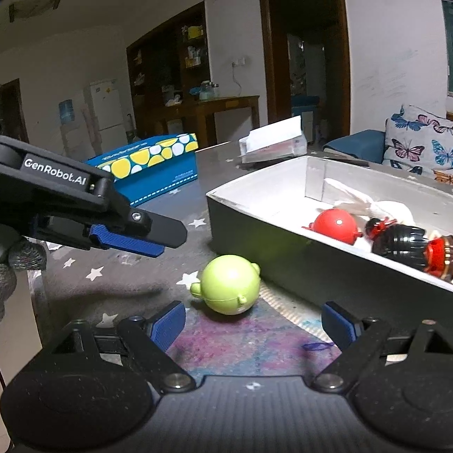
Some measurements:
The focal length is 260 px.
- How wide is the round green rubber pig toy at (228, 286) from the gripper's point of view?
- 4.8 centimetres
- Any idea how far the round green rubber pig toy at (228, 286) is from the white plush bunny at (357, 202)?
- 20.3 centimetres
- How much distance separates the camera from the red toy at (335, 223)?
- 24.7 centimetres
